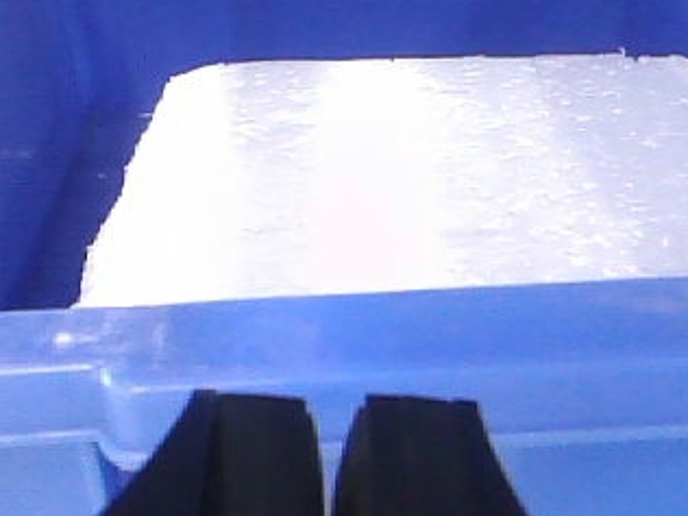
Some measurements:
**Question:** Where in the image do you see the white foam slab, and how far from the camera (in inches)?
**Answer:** (456, 170), 15.8 in

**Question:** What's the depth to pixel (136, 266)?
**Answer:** about 13.8 in

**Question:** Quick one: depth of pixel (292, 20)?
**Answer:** about 23.8 in

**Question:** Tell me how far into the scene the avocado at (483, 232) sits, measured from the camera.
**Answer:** not found

